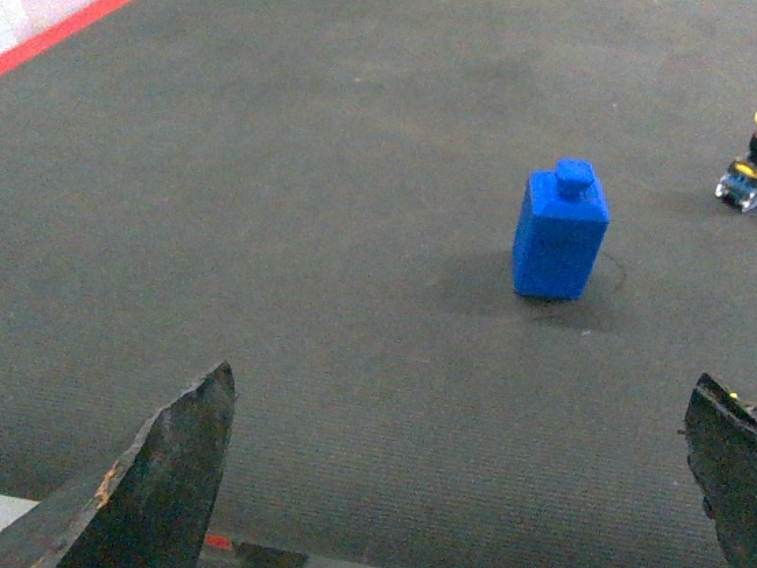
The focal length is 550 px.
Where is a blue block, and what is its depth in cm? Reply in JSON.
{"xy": [562, 216], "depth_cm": 32.6}
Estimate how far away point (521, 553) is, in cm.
26.4
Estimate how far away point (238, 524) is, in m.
0.271
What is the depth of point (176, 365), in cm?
32.0
